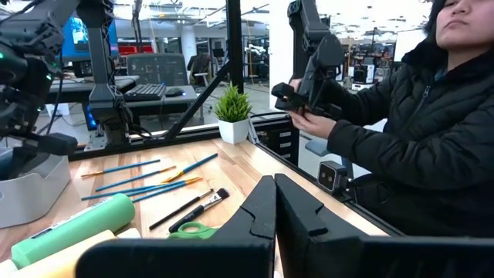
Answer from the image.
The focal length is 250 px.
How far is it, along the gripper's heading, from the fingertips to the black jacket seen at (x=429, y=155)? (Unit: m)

0.301 metres

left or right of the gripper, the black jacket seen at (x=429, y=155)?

right

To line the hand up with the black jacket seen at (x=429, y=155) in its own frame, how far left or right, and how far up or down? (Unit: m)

right 0.302 metres, down 0.114 metres

